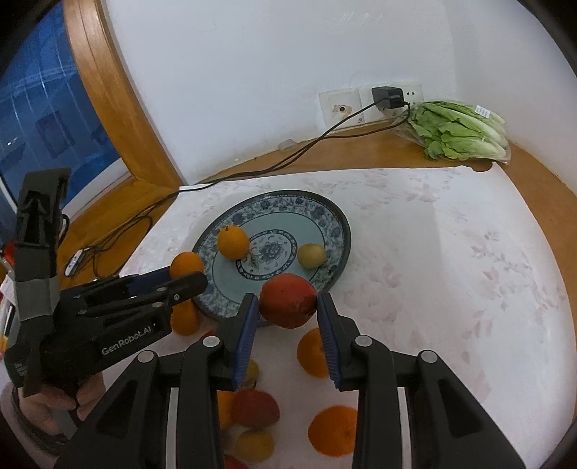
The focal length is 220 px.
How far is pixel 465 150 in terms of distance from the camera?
250 millimetres

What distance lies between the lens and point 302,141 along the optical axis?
43.3 cm

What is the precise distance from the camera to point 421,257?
0.585 feet

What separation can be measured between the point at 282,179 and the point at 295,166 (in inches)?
1.66

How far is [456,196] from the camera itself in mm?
211

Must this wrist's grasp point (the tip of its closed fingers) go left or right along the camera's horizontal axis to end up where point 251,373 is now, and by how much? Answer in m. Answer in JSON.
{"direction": "left", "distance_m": 0.029}

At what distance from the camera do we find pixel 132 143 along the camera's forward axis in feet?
1.08

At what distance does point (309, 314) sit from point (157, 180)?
17.38 inches

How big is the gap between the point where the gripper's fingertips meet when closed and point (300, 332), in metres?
0.05

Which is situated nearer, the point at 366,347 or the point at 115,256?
the point at 366,347

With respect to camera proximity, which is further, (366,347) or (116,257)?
(116,257)

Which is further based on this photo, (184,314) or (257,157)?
(257,157)

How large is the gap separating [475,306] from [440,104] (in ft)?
1.14

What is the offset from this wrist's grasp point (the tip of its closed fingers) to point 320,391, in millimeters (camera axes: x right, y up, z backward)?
(20, -68, -1)

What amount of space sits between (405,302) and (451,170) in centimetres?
22.3

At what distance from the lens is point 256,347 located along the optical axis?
166 mm

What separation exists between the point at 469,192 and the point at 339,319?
9.96 inches

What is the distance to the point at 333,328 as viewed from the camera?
0.284ft

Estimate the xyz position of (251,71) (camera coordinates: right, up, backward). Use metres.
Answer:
(-0.071, 0.317, -0.318)

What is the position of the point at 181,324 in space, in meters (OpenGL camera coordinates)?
(-0.097, -0.072, -0.172)

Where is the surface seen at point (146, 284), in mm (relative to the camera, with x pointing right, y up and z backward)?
(-123, -35, -160)

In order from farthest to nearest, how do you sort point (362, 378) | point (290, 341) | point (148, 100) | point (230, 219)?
point (148, 100), point (230, 219), point (290, 341), point (362, 378)

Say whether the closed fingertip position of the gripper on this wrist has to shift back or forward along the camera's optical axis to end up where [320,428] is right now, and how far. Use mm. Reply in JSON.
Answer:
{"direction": "back", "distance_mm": 36}

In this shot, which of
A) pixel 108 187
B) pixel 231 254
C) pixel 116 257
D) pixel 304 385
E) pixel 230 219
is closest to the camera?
pixel 304 385

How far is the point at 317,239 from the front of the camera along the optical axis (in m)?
0.22

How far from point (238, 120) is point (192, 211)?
0.20 metres

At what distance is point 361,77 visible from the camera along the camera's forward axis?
0.35 meters
